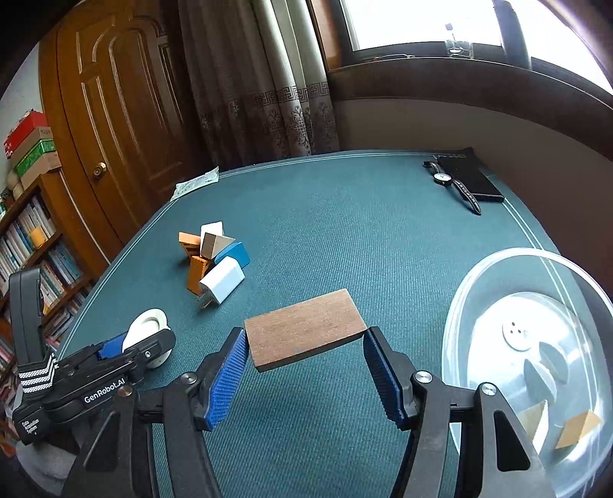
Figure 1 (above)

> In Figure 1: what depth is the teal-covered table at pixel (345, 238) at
The depth is 274 mm.
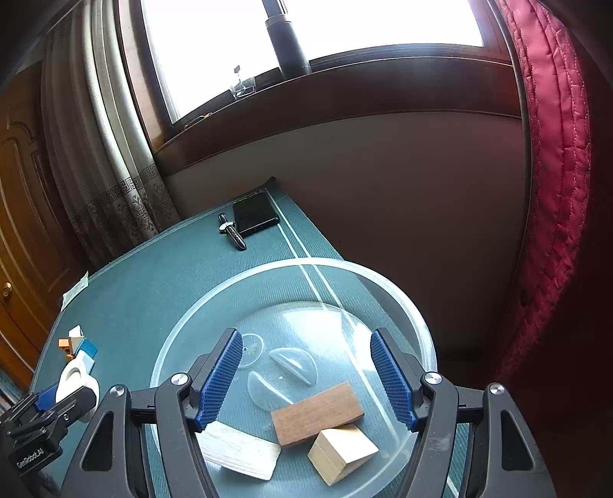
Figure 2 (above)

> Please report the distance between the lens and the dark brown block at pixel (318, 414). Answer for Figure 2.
Around 133 mm.
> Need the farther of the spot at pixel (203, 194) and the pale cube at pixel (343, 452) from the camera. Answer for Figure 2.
The spot at pixel (203, 194), by depth.
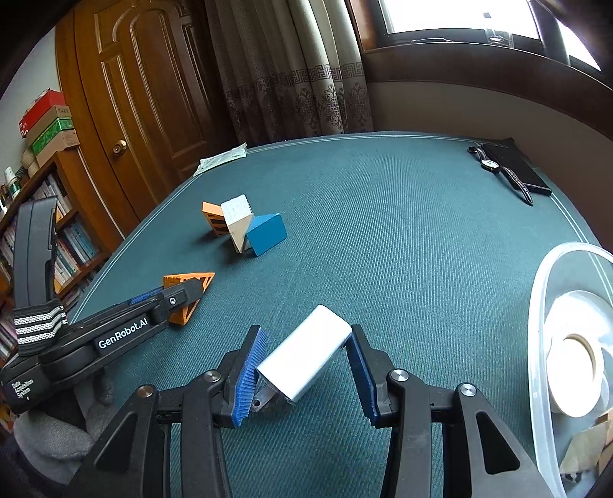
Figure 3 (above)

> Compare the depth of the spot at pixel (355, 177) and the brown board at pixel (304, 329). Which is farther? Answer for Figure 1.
My answer is the spot at pixel (355, 177).
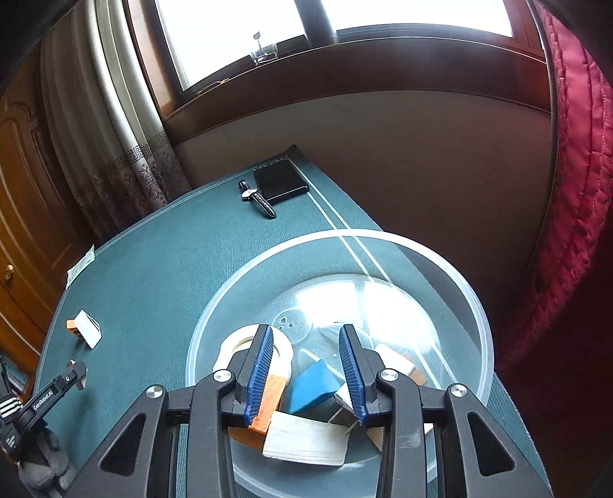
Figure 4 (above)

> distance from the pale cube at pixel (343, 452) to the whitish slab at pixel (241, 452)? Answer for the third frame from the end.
Looks like 63 mm.
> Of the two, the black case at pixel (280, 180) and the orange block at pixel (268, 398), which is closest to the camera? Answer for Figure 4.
The orange block is nearer the lens.
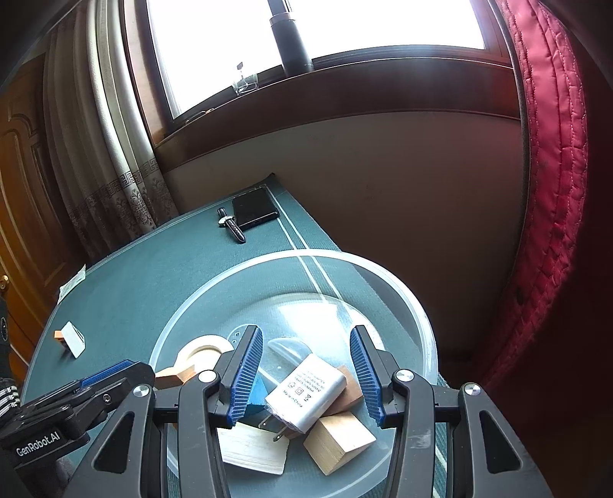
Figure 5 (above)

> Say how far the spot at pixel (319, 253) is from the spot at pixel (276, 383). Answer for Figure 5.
Around 128 mm, point to point.
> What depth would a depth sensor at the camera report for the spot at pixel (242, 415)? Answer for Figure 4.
Maybe 63 mm.
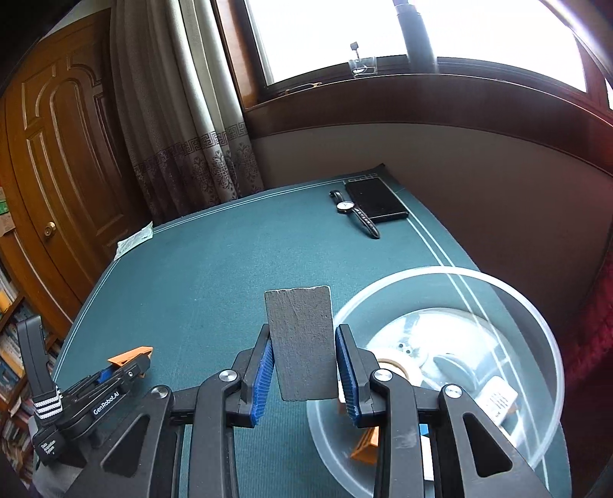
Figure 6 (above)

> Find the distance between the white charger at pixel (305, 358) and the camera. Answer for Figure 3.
It's roughly 93 mm from the lens.
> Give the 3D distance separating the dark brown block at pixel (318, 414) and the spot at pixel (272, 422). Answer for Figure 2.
roughly 41 mm
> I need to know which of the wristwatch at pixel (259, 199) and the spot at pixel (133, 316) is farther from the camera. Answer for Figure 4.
The farther one is the wristwatch at pixel (259, 199).
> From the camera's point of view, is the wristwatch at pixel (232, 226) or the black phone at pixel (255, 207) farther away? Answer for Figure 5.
I think the black phone.
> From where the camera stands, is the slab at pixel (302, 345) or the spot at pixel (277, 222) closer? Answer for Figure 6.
The slab at pixel (302, 345) is nearer the lens.
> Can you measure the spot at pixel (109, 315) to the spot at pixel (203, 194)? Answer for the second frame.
Approximately 487 mm.
